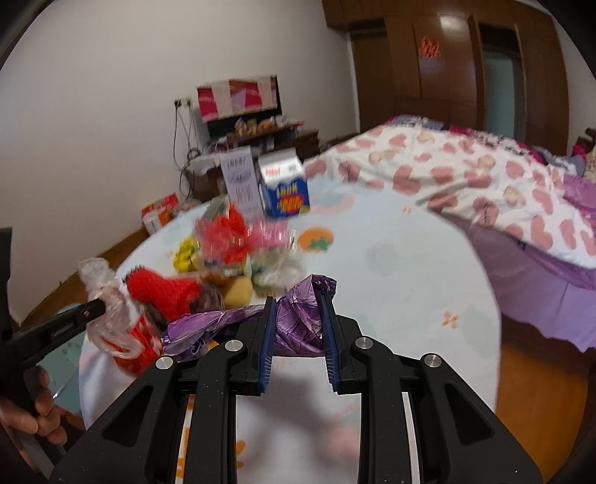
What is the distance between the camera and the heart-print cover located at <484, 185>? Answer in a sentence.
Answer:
Measured from the camera, the heart-print cover located at <484, 185> is 58.6 cm away.
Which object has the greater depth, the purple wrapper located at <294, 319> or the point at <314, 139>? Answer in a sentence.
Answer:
Between the point at <314, 139> and the purple wrapper located at <294, 319>, the one that lies farther from the camera is the point at <314, 139>.
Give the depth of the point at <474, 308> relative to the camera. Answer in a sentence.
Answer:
The point at <474, 308> has a depth from the camera of 18.7 cm.
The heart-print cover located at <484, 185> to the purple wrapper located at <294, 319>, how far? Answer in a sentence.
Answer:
The straight-line distance between the heart-print cover located at <484, 185> and the purple wrapper located at <294, 319> is 86.0 cm.
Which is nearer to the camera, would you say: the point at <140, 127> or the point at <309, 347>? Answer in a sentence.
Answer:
Of the two, the point at <140, 127> and the point at <309, 347>, the one nearest the camera is the point at <309, 347>.
